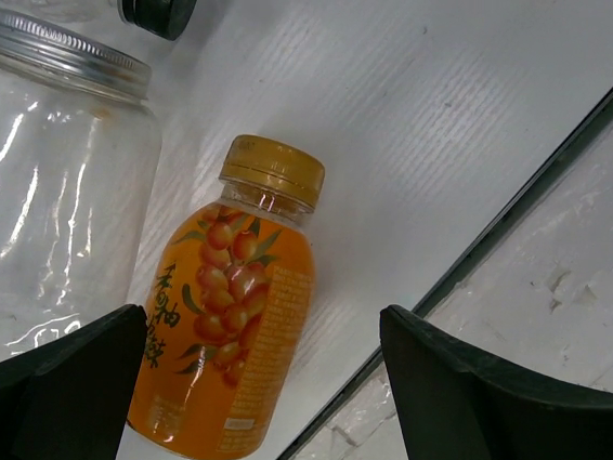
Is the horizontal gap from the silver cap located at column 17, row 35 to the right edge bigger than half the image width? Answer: yes
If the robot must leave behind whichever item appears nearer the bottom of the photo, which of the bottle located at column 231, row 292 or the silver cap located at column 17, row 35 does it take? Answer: the silver cap
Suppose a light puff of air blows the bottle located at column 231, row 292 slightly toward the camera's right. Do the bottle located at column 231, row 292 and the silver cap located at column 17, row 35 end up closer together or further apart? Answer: further apart
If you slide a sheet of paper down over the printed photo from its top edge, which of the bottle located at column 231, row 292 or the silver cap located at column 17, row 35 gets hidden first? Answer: the silver cap
